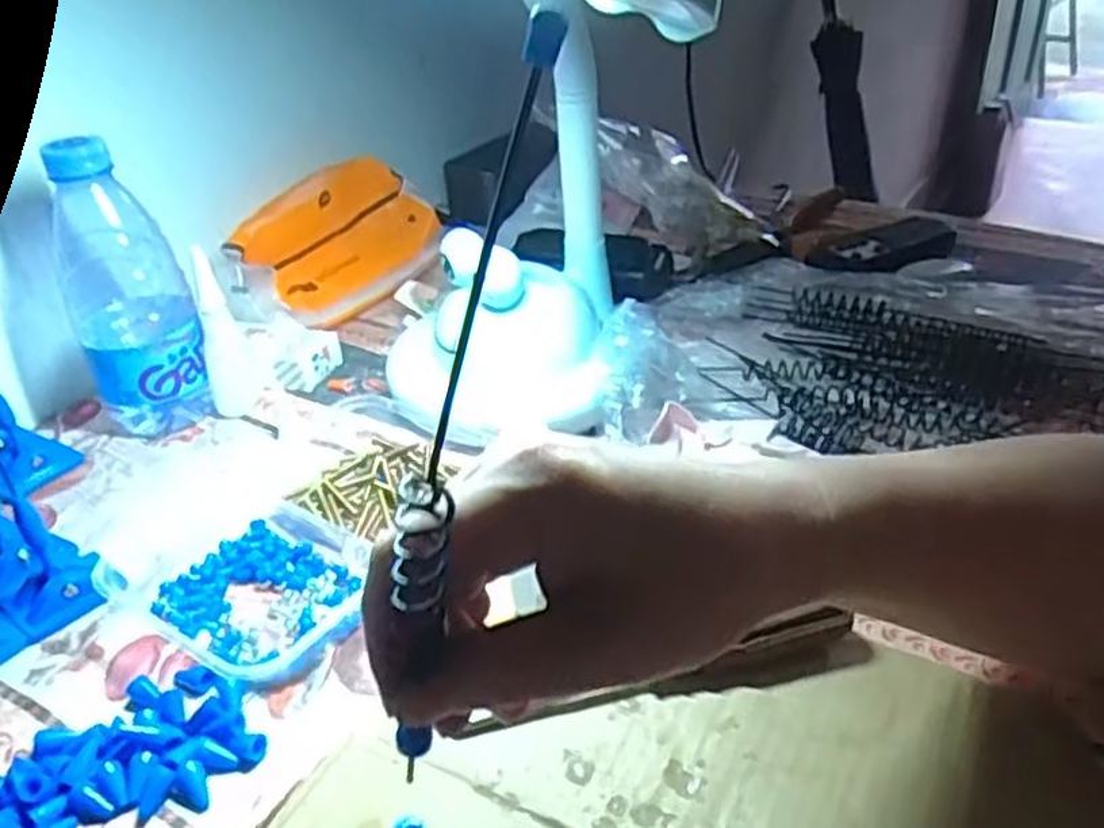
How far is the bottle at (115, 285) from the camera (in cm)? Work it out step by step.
Opposite edges: (73, 137), (171, 432)
Actual size: about 17.0 cm
Size in pixels = sqrt((171 - 73)^2 + (432 - 137)^2) = 311 px
Focal length: about 900 px
Distance = focal length * actual size / size in pixels = 900 * 17.0 / 311 = 49.2 cm
